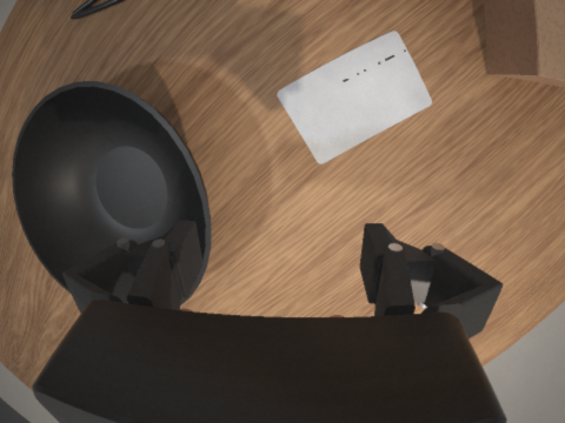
> So how far away from us is the bowl at pixel (x=102, y=176) in this picture? Reply in plain English.
The depth is 7.8 inches.
> I want to know how far the bowl at pixel (x=102, y=176) is from the card at pixel (x=356, y=96). Reply in plain English.
Approximately 7.3 inches.
> how far the box at pixel (x=550, y=42) from the point at (x=35, y=194)
Reply in plain English.
roughly 13.4 inches
> Work out how far the point at (x=323, y=99) is from the camera's viewpoint. Reply in plain English.
Looks like 6.9 inches.
